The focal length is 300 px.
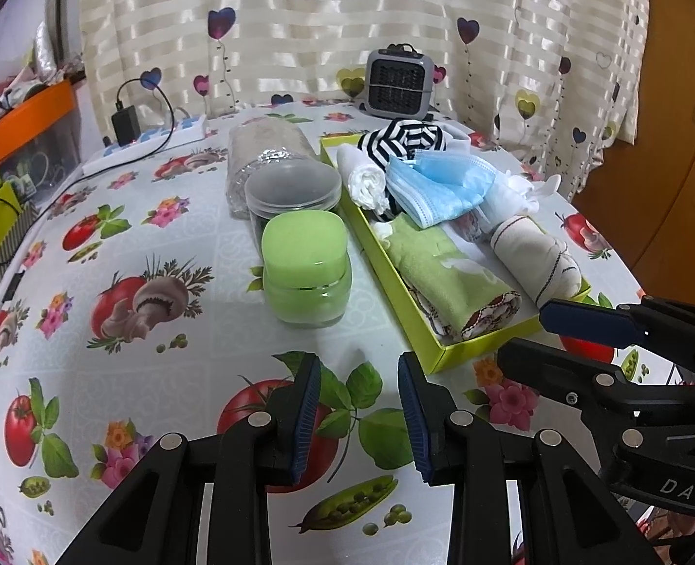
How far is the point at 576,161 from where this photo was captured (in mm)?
660

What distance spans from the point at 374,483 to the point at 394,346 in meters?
0.086

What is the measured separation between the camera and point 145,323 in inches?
7.40

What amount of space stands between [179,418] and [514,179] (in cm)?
31.8

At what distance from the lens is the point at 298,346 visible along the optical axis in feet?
0.602

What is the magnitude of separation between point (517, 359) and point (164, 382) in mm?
197

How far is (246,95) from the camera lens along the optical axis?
1.656 ft

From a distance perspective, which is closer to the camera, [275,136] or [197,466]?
[197,466]

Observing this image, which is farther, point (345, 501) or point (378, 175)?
point (378, 175)

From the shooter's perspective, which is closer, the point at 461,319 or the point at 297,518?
the point at 297,518

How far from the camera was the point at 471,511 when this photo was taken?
44 millimetres

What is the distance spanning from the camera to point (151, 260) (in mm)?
231

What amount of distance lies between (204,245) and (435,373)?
21.3cm

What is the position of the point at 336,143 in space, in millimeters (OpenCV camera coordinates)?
(-13, -163, 328)

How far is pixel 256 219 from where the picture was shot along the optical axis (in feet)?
0.667

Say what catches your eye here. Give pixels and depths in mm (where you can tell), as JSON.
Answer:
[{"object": "striped black-and-white cloth", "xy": [403, 141], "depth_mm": 254}, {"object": "grey heater", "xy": [399, 83], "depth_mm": 428}, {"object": "white rolled cloth", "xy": [365, 178], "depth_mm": 212}, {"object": "green jar", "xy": [306, 270], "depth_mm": 151}, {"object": "clear lidded jar", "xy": [291, 190]}, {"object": "rolled green towel", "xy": [448, 276], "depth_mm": 176}]

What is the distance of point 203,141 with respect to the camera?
0.416 m

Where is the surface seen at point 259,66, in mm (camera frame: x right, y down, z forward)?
(-174, -420, 457)
